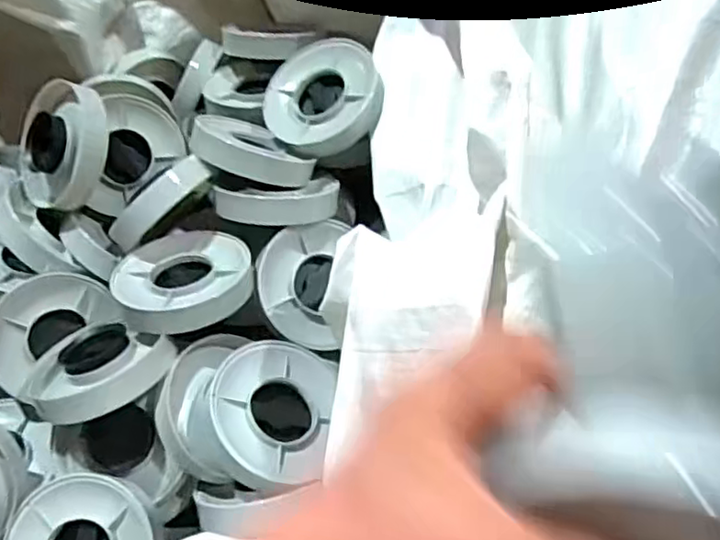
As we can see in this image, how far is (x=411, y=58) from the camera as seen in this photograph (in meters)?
0.825

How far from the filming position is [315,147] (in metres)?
0.816

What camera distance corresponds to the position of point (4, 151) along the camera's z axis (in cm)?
105.2

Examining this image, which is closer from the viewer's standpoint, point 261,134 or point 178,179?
point 178,179

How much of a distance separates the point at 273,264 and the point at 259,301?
0.165 feet

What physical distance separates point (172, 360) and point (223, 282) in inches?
3.98

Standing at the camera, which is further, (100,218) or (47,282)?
(100,218)

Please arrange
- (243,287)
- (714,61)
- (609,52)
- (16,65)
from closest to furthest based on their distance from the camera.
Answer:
(714,61) < (609,52) < (243,287) < (16,65)

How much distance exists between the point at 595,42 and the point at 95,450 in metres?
0.673

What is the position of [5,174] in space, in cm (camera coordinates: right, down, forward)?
(-50.3, -13.6, 91.0)

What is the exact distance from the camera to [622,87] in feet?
2.049

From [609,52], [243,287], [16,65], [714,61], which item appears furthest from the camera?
[16,65]

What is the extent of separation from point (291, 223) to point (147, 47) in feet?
1.604

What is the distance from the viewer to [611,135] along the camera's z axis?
58.7 centimetres

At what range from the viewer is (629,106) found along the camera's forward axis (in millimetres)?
603

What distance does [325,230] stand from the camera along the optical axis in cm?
78.6

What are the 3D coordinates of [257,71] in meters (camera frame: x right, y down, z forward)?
(-0.160, -0.311, 1.017)

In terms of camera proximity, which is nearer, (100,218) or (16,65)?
(100,218)

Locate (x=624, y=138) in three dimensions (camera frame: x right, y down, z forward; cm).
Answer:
(23.0, -11.5, 57.9)

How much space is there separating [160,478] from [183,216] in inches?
13.40

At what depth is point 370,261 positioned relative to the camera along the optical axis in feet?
1.932

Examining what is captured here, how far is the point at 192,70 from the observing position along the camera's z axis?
976 mm

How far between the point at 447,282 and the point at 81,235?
18.76 inches
